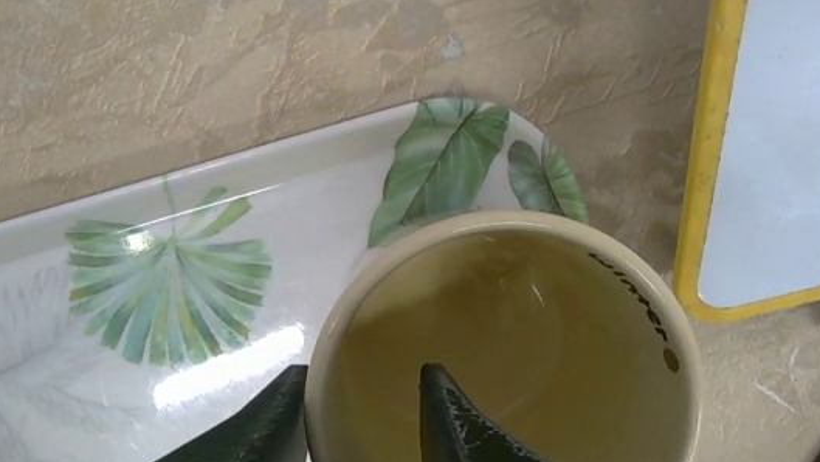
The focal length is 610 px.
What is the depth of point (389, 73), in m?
0.207
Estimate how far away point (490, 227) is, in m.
0.115
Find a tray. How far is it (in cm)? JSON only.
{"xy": [75, 338], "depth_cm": 21.1}
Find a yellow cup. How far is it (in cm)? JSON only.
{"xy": [557, 330], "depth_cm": 18.7}
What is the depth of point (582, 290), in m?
0.160
